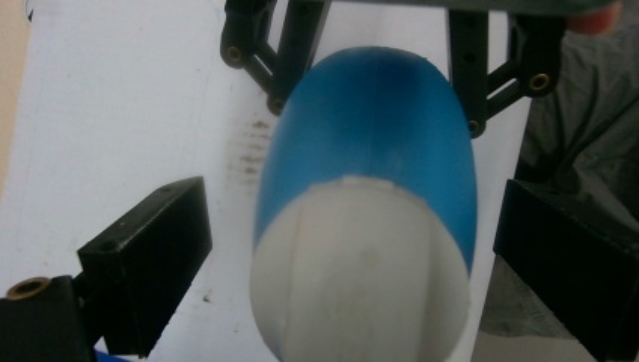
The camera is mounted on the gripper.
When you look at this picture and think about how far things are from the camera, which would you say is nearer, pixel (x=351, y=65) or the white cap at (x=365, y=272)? The white cap at (x=365, y=272)
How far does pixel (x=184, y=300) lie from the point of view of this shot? 32.5 centimeters
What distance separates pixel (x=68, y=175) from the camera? 33.7 centimeters
